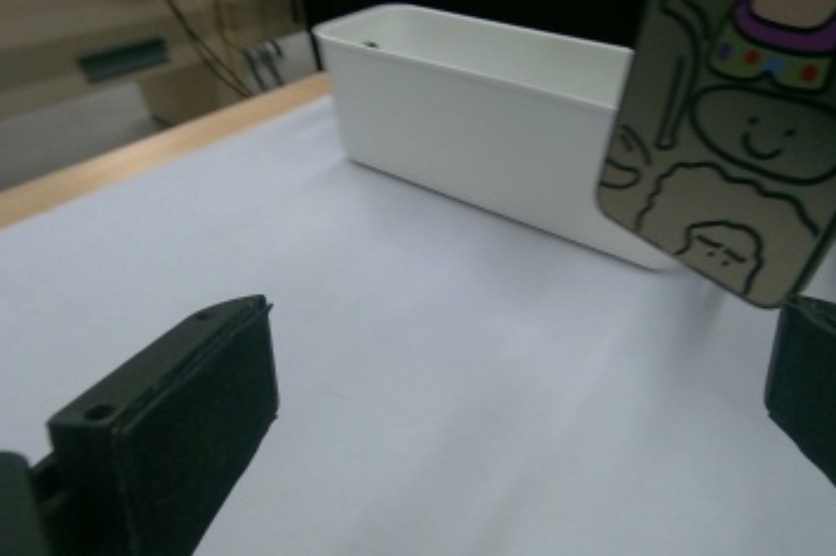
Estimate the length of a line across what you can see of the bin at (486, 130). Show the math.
Physical size ≈ 12.9 cm
Edges: (474, 206), (538, 31)
Size in the image = √((538 − 474)² + (206 − 31)²) = 186 px
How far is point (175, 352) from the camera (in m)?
0.070
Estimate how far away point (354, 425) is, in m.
0.223
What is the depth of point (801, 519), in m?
0.194
